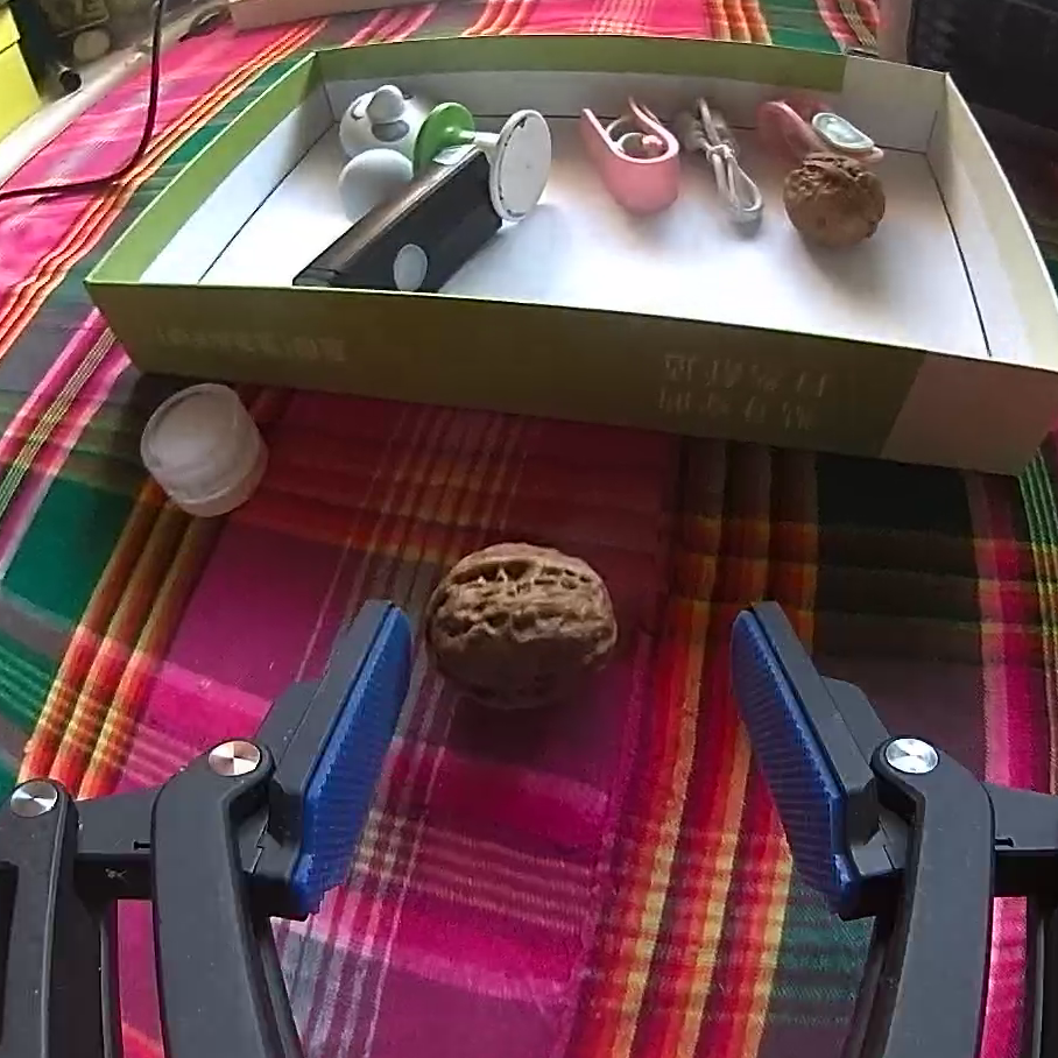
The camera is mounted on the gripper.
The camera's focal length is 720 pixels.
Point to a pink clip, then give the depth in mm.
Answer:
<635, 157>, 217 mm
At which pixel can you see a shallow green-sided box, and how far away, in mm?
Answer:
<524, 355>, 145 mm
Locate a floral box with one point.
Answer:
I'd need a view that shows the floral box, and this one doesn't.
